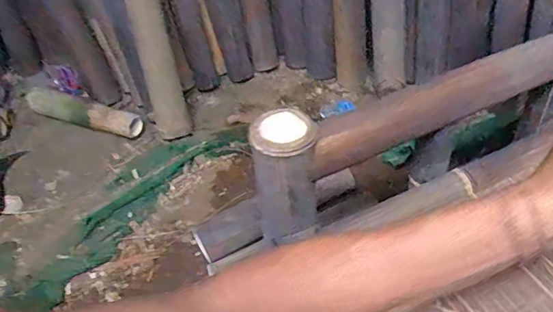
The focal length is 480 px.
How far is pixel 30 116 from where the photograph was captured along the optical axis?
128.6 centimetres

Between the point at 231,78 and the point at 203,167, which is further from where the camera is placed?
the point at 231,78

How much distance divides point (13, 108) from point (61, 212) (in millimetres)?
408

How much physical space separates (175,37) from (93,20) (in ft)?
0.668

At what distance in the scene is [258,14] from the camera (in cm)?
127.9

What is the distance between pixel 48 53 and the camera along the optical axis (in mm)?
1315

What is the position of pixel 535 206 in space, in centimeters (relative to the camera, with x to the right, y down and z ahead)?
(14.8, 2.9, 27.6)

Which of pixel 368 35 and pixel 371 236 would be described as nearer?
pixel 371 236

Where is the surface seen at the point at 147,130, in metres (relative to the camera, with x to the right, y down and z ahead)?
(-0.322, -0.064, 1.199)

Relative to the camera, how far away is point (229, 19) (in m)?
1.273

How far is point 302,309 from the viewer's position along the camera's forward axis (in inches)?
13.17

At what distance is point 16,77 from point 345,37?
92.3 cm

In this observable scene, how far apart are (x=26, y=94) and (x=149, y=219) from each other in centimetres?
57.2

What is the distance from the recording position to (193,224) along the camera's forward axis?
1012 mm

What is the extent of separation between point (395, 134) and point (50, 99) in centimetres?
102.4

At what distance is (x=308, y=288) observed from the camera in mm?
332

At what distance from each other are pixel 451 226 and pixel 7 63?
1394 millimetres

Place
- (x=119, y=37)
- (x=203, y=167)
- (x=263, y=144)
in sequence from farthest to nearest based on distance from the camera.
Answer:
(x=119, y=37) → (x=203, y=167) → (x=263, y=144)

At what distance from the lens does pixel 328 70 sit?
1395mm

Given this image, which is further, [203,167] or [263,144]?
[203,167]

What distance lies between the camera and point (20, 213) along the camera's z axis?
1047 mm

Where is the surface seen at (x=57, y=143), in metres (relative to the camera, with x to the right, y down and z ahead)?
(-0.553, -0.032, 1.214)

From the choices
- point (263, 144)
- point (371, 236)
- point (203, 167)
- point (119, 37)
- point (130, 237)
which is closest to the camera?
point (371, 236)
